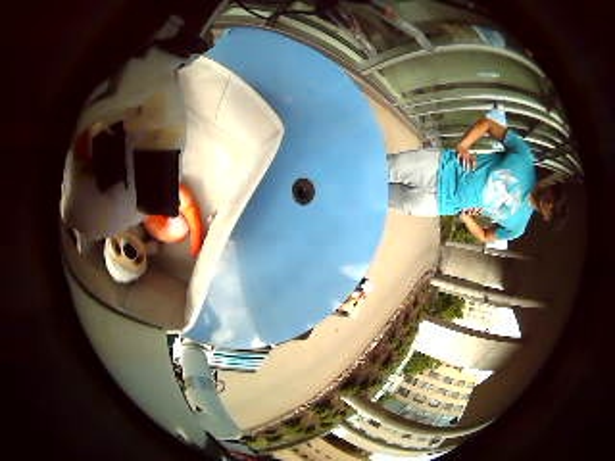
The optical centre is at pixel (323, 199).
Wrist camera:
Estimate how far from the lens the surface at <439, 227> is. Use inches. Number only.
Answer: 237.5
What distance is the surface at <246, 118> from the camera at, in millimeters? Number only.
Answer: 181
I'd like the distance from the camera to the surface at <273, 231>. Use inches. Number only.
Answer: 13.8
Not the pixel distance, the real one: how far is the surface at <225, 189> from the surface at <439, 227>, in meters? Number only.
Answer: 8.527
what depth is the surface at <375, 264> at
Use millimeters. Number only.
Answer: 2190
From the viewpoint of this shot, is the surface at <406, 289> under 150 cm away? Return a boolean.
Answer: false
